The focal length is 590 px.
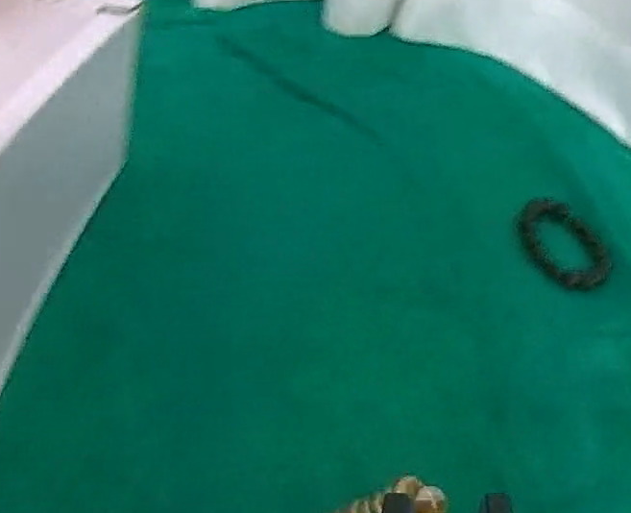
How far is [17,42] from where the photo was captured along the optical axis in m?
0.262

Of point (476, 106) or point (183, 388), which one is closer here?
point (183, 388)

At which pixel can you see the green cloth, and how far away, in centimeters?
(275,340), 27.4 centimeters

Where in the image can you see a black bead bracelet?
[565,249]

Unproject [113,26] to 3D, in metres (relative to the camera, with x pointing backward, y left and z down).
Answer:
(-0.245, 0.094, -0.105)

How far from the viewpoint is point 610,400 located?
0.967 feet

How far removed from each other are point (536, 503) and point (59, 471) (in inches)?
8.19

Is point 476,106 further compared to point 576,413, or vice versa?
point 476,106

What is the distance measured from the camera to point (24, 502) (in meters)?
0.194

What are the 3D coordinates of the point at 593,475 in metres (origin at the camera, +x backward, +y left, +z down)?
(-0.258, -0.136, 0.107)

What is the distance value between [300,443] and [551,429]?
0.426 ft

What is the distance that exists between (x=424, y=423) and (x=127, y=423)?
0.132 meters

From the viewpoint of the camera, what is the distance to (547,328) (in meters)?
0.321

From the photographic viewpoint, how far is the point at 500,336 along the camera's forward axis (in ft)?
1.012

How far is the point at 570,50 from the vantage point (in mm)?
528

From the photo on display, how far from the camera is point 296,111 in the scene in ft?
1.335

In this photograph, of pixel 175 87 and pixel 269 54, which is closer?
pixel 175 87

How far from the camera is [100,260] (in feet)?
0.924

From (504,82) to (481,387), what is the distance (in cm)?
34.7
